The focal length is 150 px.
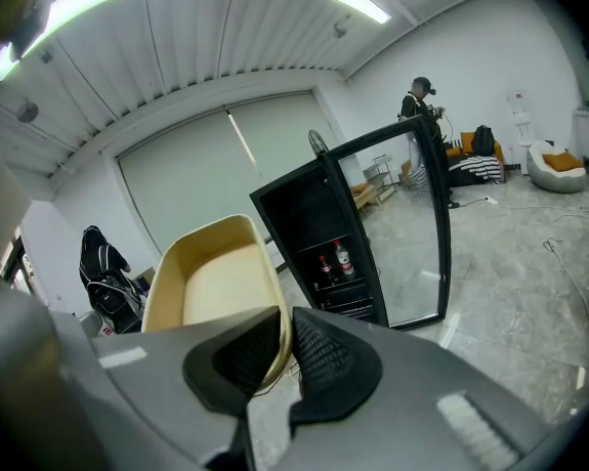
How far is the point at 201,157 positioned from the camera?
1772 millimetres

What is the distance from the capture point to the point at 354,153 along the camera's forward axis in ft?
1.586

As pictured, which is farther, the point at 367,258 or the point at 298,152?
the point at 298,152

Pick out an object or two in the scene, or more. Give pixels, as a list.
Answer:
- mini fridge (318, 238)
- container (218, 280)

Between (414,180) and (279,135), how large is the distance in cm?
236.7

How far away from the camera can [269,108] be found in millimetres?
2105

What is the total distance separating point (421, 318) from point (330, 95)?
3.575 m

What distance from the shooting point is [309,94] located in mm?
2402

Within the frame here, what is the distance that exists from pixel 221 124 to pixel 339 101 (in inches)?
91.10

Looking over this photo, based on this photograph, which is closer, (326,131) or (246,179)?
(246,179)

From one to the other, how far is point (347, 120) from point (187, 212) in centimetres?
326.7

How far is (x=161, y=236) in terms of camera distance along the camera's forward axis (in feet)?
5.398

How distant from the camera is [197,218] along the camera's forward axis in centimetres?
185.3

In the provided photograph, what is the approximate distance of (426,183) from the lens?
464 millimetres

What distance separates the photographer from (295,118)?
2.330 meters

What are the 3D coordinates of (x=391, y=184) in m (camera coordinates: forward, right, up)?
(0.513, 0.365, 0.188)

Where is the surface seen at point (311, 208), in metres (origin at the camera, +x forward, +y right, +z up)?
(0.761, 0.087, 0.135)
